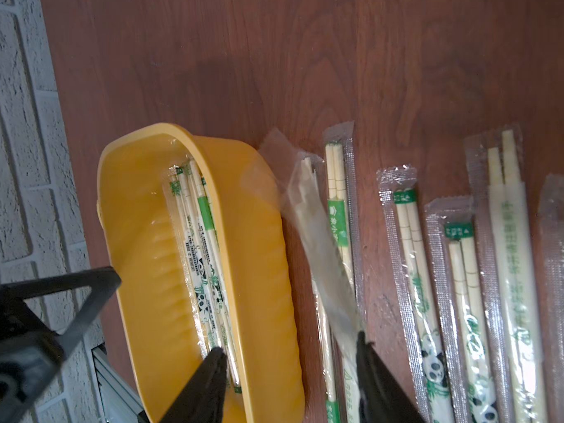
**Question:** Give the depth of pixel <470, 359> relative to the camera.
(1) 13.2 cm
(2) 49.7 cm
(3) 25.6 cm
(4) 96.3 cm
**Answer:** (1)

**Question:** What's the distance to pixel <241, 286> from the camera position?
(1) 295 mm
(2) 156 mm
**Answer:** (2)

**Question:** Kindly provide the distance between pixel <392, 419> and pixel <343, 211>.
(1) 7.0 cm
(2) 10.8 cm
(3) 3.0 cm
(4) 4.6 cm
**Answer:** (2)

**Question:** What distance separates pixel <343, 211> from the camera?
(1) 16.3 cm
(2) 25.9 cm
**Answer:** (1)

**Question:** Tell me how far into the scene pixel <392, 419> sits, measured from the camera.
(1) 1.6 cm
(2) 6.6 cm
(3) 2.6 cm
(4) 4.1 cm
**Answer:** (2)

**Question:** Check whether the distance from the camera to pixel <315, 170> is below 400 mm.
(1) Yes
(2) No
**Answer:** (1)

